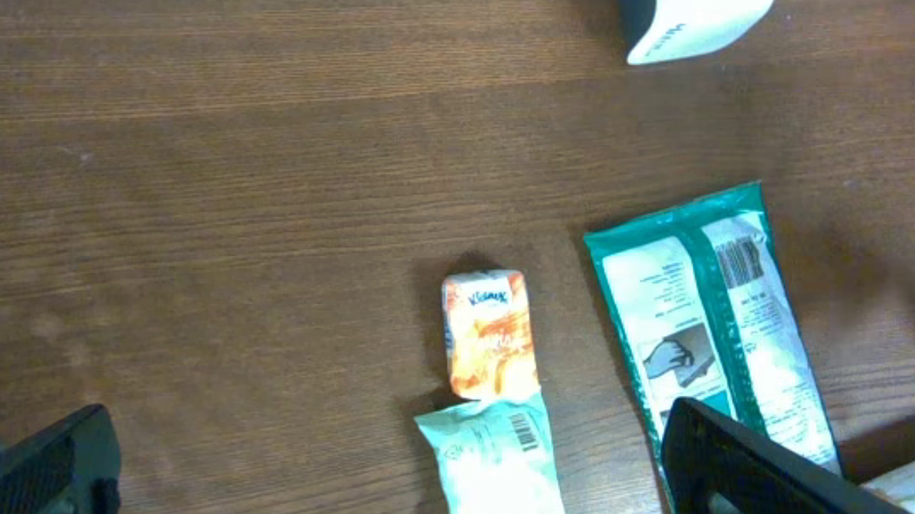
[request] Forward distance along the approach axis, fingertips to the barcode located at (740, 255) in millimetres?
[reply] 271 millimeters
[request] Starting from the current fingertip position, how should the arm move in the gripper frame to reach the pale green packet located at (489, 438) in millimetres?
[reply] right by 58 millimeters, then down by 185 millimeters, then forward by 177 millimeters
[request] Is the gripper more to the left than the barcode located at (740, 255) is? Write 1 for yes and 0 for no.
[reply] 1
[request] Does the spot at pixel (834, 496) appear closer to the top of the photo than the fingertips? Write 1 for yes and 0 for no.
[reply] 0
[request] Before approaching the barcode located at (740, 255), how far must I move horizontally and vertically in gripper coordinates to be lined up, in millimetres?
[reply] right by 243 millimeters, then down by 110 millimeters
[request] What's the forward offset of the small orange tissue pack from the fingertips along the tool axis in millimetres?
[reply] 224 millimeters
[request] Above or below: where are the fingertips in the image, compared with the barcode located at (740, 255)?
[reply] below
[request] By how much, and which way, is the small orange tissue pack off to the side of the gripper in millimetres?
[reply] right by 57 millimeters
